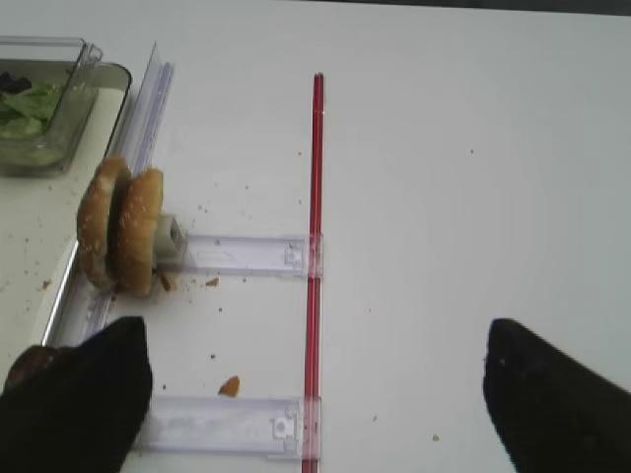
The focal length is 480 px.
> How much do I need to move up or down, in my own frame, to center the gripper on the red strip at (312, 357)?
Down: 15.1cm
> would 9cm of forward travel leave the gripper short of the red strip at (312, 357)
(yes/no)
Yes
